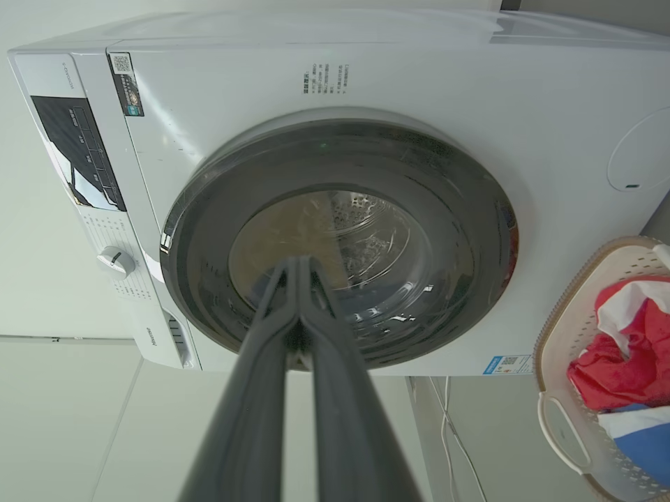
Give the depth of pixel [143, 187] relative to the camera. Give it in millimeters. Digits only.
423
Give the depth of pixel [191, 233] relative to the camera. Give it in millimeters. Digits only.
414
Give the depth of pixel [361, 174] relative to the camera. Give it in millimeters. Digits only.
384
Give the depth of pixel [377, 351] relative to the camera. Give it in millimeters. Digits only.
625
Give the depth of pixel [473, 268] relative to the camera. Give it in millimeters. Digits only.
482
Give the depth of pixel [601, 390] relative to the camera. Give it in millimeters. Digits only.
492
